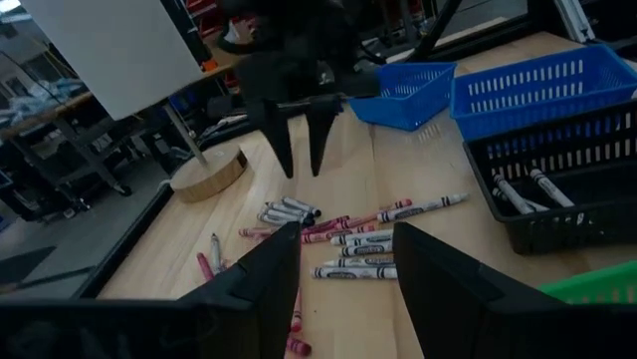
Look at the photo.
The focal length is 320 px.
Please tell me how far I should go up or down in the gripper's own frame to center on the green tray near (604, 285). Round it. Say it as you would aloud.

Five centimetres down

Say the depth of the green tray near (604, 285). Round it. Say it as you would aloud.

Sixteen centimetres

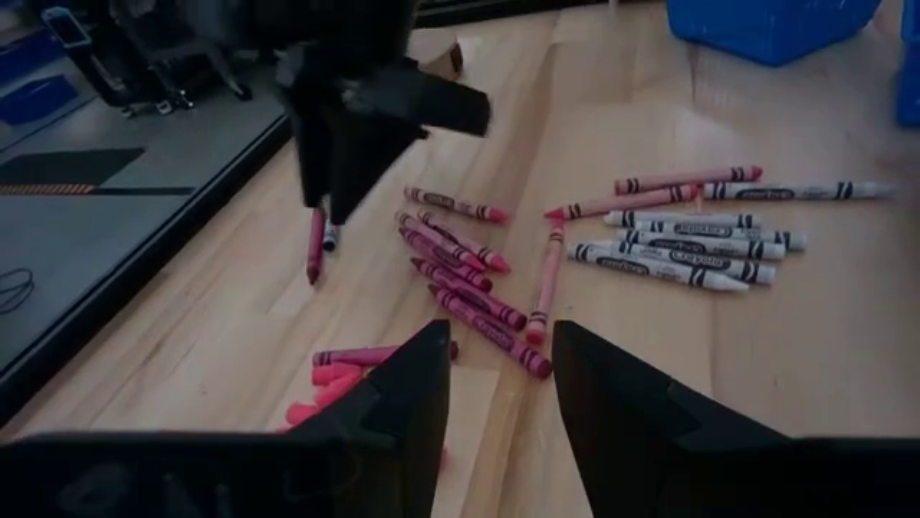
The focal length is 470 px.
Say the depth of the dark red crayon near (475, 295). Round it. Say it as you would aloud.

Twenty-six centimetres

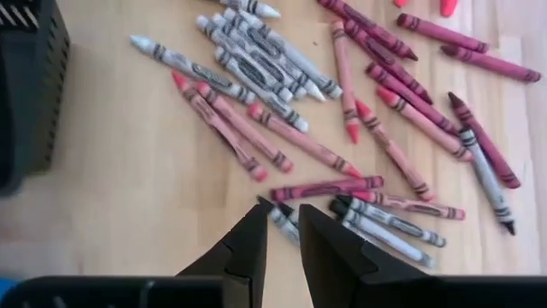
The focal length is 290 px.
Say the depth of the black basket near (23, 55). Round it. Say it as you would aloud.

Seventeen centimetres

